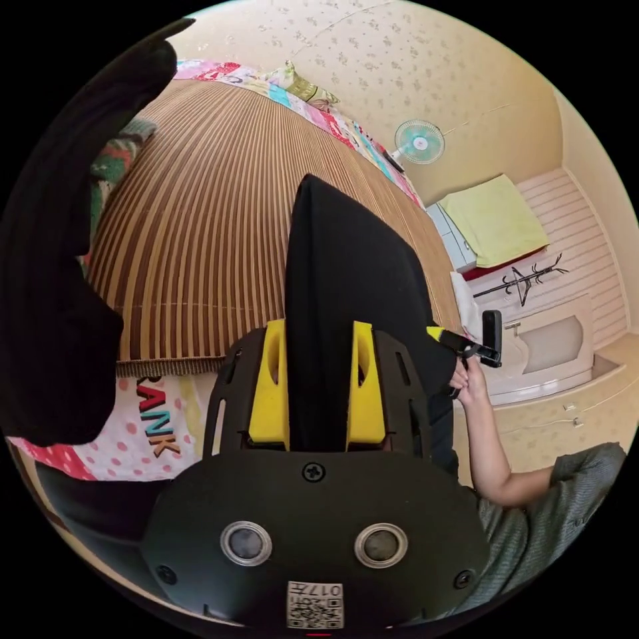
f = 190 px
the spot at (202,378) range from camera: 15cm.
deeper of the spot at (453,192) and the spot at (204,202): The spot at (453,192).
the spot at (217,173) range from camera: 20cm.
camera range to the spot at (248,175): 24cm.
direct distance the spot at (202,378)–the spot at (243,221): 20cm.
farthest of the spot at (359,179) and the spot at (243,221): The spot at (359,179).
